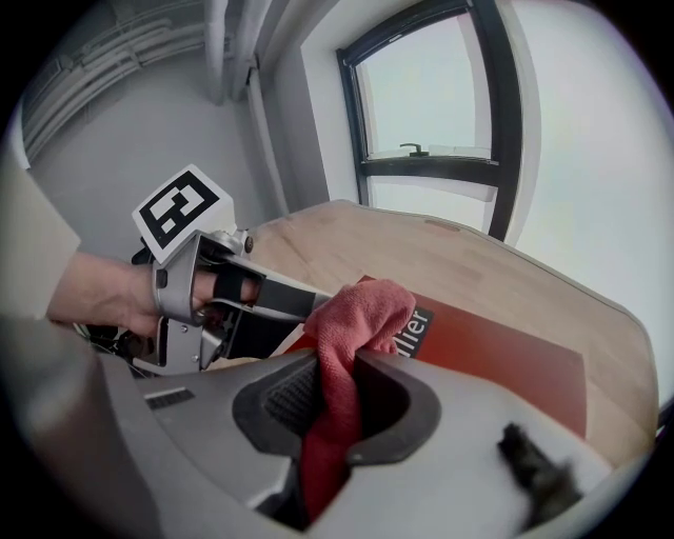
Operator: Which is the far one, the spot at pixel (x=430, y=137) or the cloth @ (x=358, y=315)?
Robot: The spot at pixel (x=430, y=137)
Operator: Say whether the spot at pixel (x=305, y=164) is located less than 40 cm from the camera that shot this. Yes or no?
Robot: No
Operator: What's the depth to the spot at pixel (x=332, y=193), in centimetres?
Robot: 101.9 cm
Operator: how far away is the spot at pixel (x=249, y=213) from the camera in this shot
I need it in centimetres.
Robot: 168.4 cm
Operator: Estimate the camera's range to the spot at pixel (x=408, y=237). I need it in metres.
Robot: 0.394 m
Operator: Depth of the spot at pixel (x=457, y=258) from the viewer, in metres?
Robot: 0.287 m
